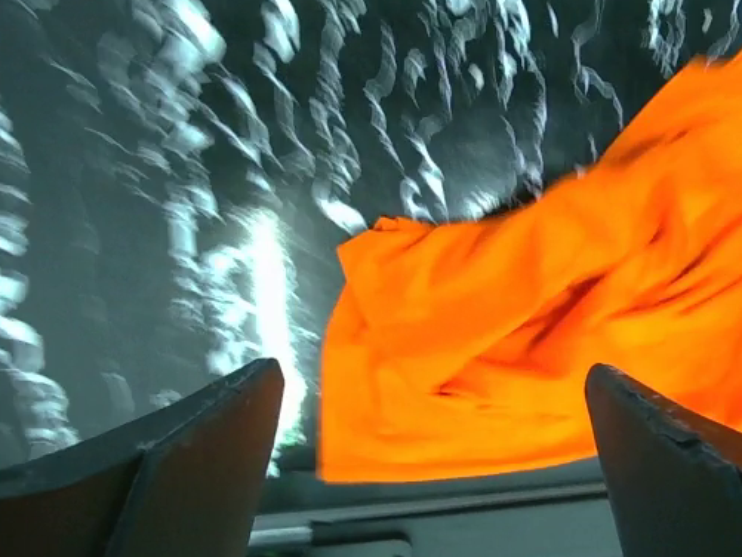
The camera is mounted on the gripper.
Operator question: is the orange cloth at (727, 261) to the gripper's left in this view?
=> no
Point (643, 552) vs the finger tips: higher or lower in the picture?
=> In the picture, point (643, 552) appears lower than the finger tips.
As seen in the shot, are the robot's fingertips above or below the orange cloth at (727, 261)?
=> In the shot, the robot's fingertips are below the orange cloth at (727, 261).
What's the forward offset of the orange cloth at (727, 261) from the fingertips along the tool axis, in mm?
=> Close to 190 mm.
